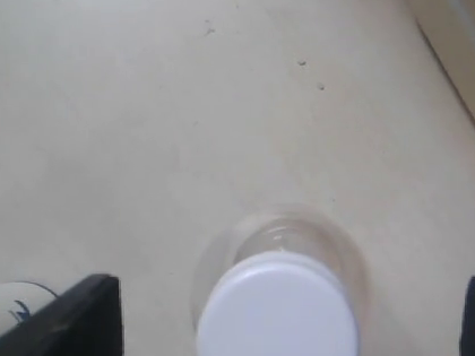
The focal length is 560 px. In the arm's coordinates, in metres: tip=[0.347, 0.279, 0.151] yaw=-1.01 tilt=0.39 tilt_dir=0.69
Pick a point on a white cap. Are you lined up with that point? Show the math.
White cap: pixel (276, 339)
Where the gripper would land: (297, 304)
Error right in the picture ≈ -0.005 m
Error up in the picture ≈ -0.008 m
Picture right, in the arm's axes = (cos(yaw), sin(yaw)) = (cos(-1.01), sin(-1.01)) = (0.532, -0.847)
Picture up, in the arm's axes = (-sin(yaw), cos(yaw)) = (0.847, 0.532)
Move = error right × picture right + error up × picture up = -0.005 × (0.532, -0.847) + (-0.008) × (0.847, 0.532) = (-0.009, 0.000) m
New position = tip + move = (0.347, 0.279) + (-0.009, 0.000) = (0.338, 0.279) m
Length of the move = √((-0.009)² + 0.000²) = 0.009 m
Lined up (within 0.02 m)? 0.009 < 0.02, so yes
